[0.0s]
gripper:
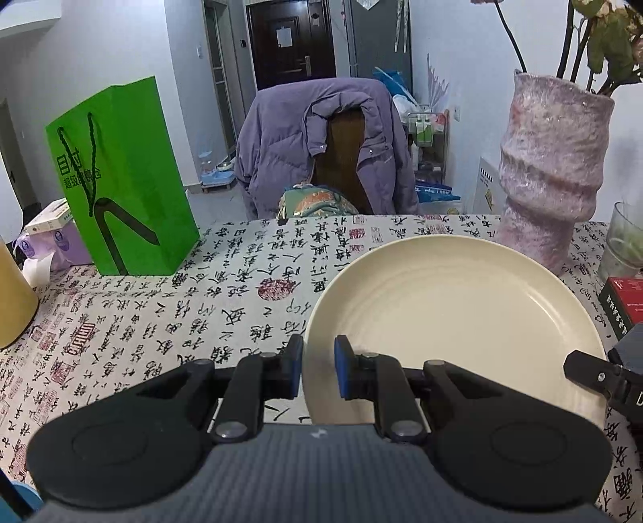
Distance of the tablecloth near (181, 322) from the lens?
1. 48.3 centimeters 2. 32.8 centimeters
2
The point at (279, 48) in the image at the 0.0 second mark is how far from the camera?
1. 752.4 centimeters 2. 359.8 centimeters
2
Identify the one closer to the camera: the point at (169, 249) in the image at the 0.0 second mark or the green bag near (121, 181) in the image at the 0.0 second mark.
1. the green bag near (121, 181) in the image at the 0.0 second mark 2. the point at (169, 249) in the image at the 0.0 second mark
1
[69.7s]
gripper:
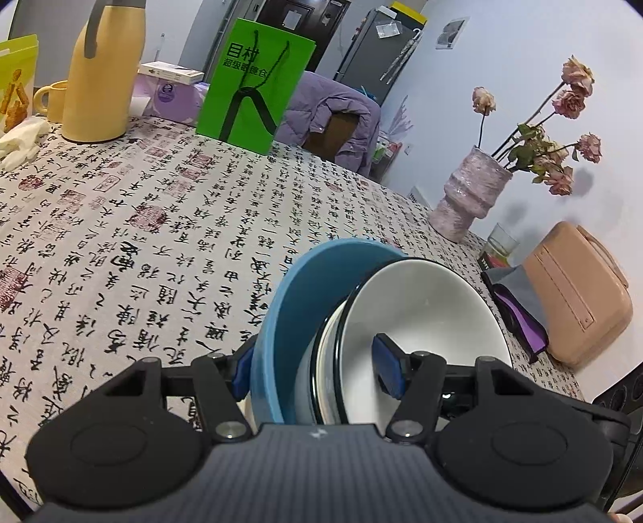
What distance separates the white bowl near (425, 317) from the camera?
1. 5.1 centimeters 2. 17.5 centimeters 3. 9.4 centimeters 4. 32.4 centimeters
2
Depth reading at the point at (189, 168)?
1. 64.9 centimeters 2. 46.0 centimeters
2
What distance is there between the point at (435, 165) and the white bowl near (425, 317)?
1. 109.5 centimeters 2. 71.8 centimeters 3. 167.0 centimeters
3
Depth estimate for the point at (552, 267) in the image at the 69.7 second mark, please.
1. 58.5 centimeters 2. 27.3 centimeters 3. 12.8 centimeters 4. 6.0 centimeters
1
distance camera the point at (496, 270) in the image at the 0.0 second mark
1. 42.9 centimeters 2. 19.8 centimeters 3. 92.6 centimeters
2
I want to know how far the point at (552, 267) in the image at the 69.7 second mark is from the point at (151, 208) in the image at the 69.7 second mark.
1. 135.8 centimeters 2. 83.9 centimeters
2
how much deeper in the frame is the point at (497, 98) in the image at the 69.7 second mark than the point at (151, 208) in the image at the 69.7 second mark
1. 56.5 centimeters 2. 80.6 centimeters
2
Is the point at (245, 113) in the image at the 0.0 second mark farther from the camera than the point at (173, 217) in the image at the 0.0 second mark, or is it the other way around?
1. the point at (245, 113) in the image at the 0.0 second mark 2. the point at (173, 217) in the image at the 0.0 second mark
1
